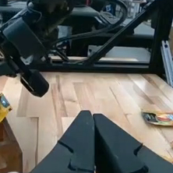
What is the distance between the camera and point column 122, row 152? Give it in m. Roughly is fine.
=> I'd say 0.07 m.
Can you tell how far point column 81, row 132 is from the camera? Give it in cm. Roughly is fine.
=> About 9 cm from the camera.
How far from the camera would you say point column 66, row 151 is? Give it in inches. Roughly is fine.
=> It's about 3 in away.
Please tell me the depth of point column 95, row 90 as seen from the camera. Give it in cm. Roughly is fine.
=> I'd say 73 cm.
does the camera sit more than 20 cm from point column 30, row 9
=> Yes.
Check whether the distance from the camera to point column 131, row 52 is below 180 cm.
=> Yes.
